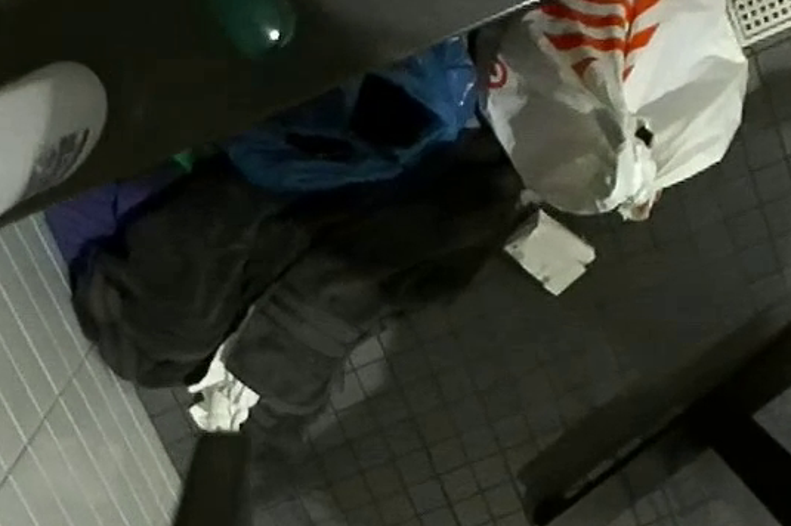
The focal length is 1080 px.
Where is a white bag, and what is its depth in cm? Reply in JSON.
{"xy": [618, 76], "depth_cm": 126.6}
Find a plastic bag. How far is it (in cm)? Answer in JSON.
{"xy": [368, 127], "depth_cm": 129.9}
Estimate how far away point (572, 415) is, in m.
1.694
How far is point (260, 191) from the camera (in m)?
1.498
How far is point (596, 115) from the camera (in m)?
1.232
